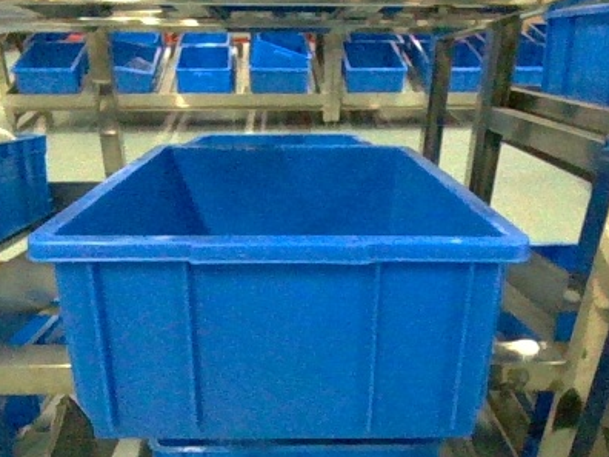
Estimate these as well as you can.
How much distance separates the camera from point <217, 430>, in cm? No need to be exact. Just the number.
49
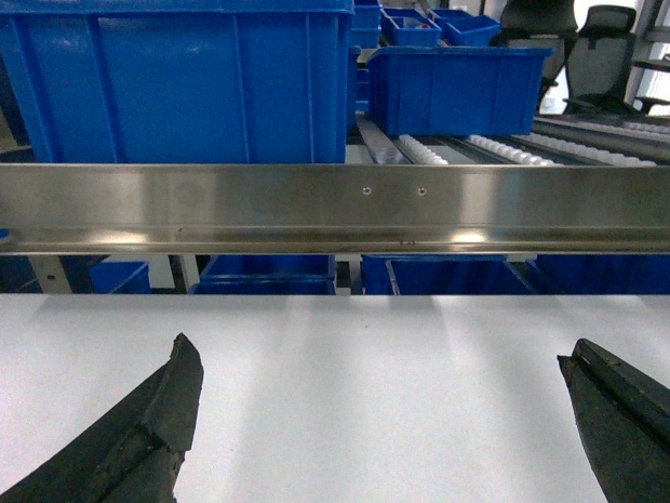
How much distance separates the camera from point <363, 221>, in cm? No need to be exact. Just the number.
48
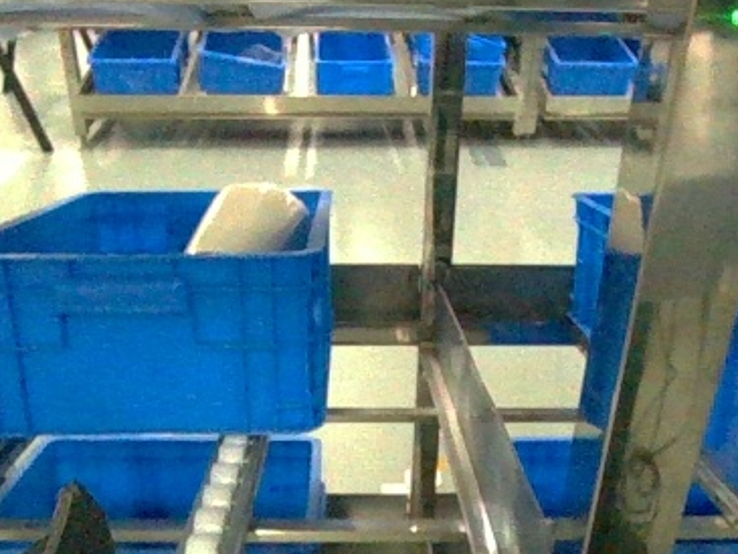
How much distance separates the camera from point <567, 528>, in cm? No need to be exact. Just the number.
36
